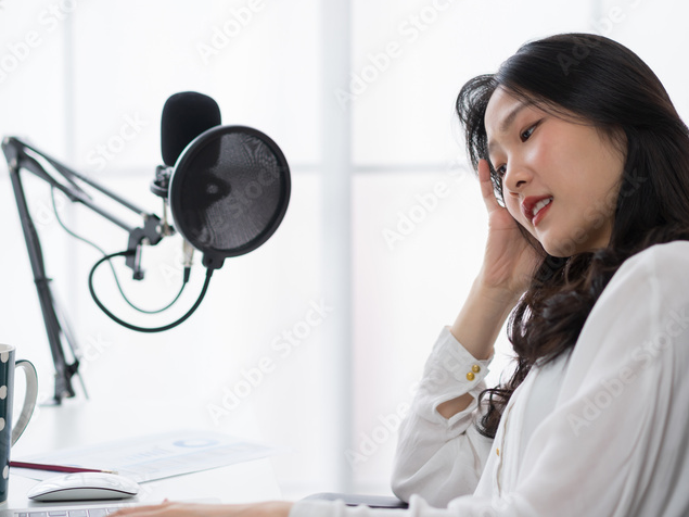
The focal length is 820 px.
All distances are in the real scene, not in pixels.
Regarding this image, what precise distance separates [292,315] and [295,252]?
0.64 feet

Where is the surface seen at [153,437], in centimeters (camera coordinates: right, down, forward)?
(-31, 29, 135)

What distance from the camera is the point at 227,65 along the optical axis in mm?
2487

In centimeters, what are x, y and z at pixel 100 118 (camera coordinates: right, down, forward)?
(-75, -43, 249)

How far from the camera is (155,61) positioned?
2473 millimetres

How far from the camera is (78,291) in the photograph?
2.53 m

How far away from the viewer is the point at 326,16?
2503 mm

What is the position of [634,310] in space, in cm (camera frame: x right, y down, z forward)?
(29, 5, 85)

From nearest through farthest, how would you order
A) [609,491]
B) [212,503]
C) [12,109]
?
[609,491] < [212,503] < [12,109]

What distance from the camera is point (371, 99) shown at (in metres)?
2.53

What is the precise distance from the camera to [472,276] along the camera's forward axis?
2611 mm

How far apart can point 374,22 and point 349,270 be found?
771mm

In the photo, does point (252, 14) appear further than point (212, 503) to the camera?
Yes

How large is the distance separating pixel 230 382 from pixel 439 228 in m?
0.81

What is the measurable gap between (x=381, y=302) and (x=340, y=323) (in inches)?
5.7

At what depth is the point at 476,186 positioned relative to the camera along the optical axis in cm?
255

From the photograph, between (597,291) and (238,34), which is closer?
(597,291)

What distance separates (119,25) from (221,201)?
1.64m

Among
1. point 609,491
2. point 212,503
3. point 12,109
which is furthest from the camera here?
point 12,109

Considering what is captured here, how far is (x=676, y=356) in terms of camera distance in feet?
2.71

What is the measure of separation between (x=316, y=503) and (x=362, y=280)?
1767 mm

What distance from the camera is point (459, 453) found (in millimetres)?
1317

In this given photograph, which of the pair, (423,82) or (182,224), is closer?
(182,224)
